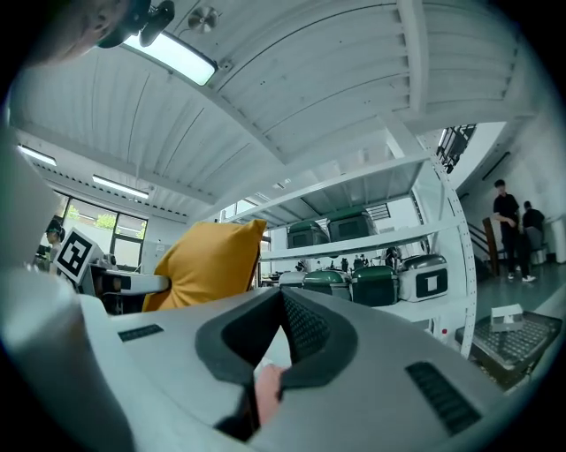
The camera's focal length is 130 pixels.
Query: From where this photo was taken, how far away is the spot at [317, 158], in centimetres? Leave out the unit.
Result: 159
Query: Of the spot at [245, 150] and the spot at [226, 190], which lies nearer to the camera?
Result: spot at [245, 150]
Query: how far the spot at [317, 158] from the spot at [226, 190]
[centimetres] Leave out the unit.
Result: 192
Query: Which is at a greater distance from the camera, the spot at [181, 191] or the spot at [275, 176]?
Result: spot at [181, 191]
Query: How far does the spot at [255, 170] lie from the point of view of this shot, in centimetres? Leave out the unit.
Result: 214
